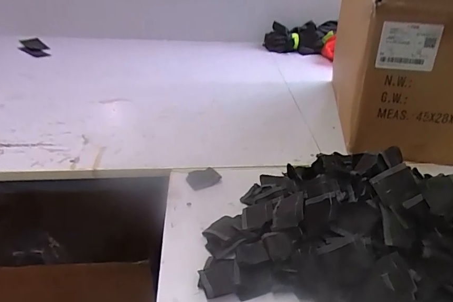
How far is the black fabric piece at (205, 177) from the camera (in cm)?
66.4
